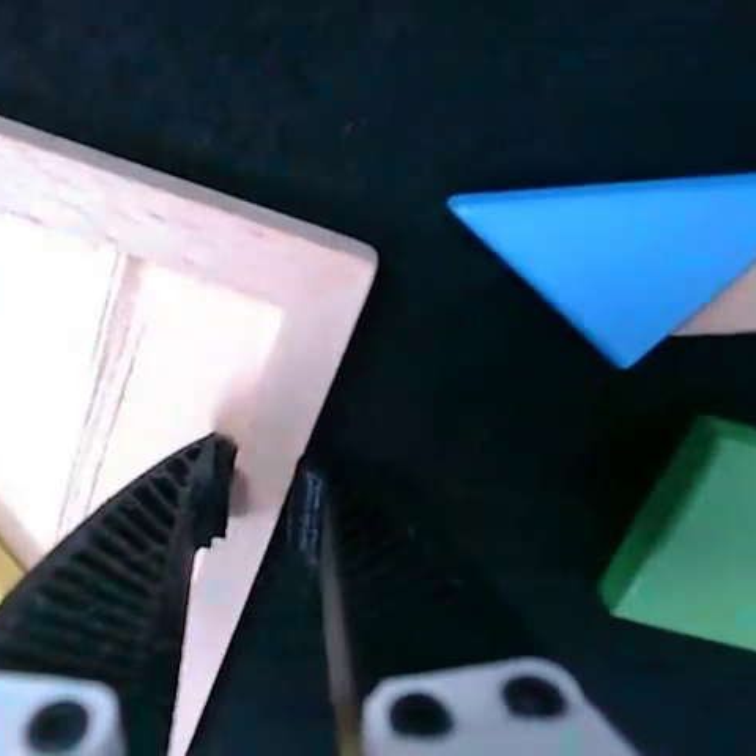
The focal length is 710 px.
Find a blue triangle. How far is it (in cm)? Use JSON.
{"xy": [622, 254], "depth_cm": 9.4}
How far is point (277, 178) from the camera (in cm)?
9.8
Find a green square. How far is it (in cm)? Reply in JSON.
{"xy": [725, 544], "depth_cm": 10.9}
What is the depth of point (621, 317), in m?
0.097
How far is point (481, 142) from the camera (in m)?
0.094
